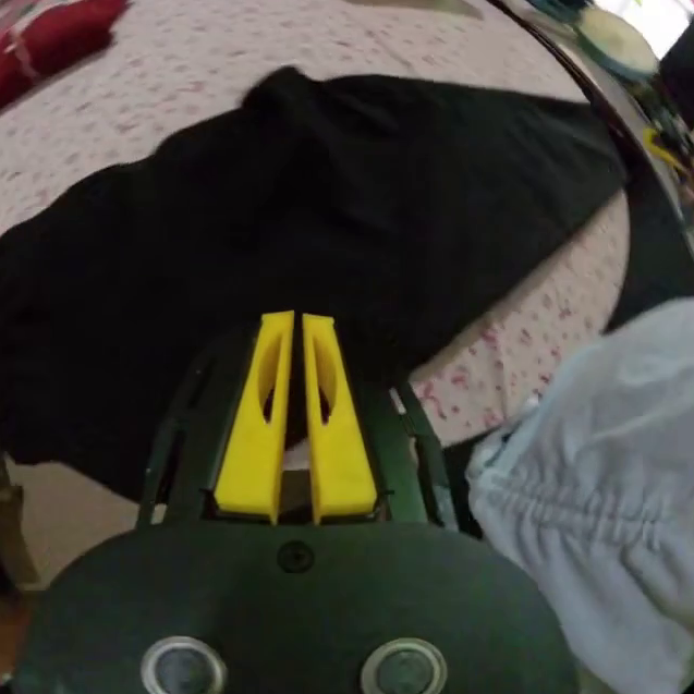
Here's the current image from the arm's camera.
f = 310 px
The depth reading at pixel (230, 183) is 23.8 cm.
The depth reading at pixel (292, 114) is 24.9 cm.
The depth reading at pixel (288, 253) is 25.7 cm.
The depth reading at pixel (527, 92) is 42.3 cm.
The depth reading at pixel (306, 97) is 26.0 cm.
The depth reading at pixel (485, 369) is 30.8 cm.
